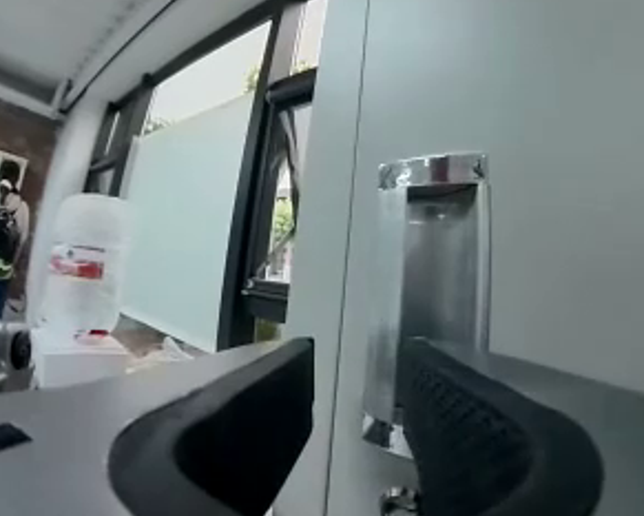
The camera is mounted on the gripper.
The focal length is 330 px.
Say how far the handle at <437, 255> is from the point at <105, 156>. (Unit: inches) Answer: 139 inches
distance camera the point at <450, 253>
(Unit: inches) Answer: 4 inches
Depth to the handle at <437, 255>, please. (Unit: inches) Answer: 4 inches
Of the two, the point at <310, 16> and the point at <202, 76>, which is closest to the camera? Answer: the point at <310, 16>
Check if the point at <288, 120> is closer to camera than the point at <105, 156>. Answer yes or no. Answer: yes
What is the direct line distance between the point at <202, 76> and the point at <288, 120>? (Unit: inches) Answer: 41 inches
